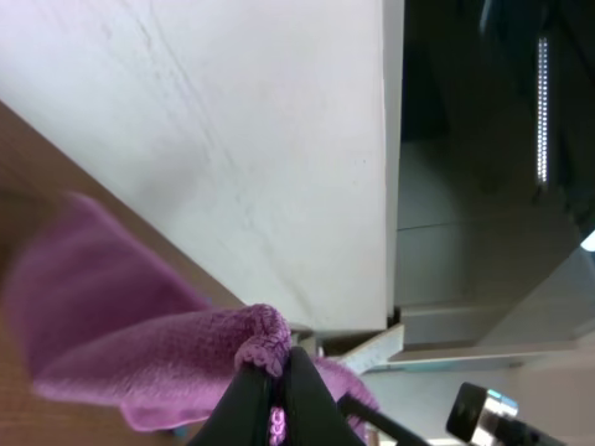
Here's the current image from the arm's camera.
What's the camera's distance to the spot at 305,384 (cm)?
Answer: Somewhere near 7.2 centimeters.
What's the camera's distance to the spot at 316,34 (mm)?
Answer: Depth: 372 millimeters.
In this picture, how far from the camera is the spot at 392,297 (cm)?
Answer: Close to 120.1 centimeters.
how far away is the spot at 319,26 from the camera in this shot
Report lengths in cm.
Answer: 36.6 centimeters.
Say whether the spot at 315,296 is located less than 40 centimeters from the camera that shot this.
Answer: no
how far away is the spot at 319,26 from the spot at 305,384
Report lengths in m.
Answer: 0.360 meters
